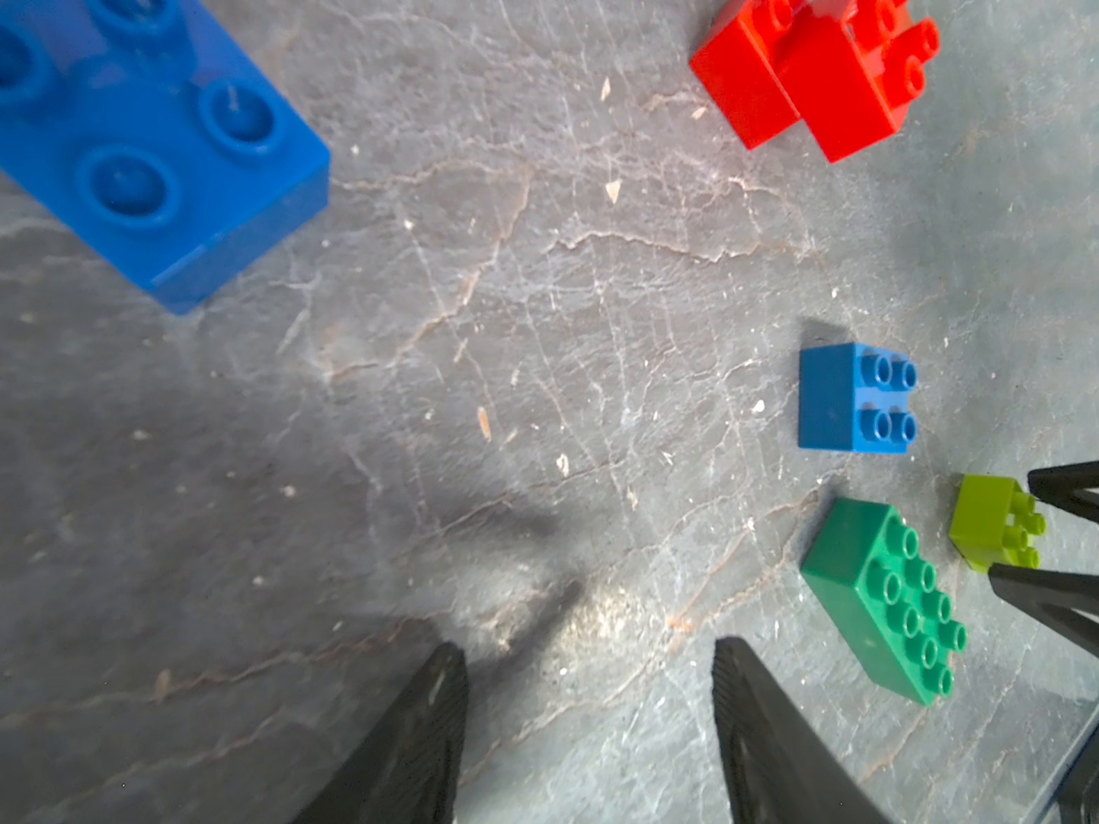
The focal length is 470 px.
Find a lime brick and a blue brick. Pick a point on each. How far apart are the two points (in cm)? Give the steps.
Lime brick: pixel (995, 523), depth ≈ 20.1 cm
Blue brick: pixel (856, 381), depth ≈ 14.5 cm
Offset across the image ≈ 10.8 cm
Depth offset = 20.1 - 14.5 = 5.6 cm
Straight-line distance = √(offset across the image² + depth offset²) = √(10.8² + 5.6²) = 12.2 cm
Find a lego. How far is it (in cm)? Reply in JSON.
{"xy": [870, 578], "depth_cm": 14.8}
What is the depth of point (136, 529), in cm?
7.3
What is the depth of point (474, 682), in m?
0.100
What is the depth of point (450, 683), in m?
0.090
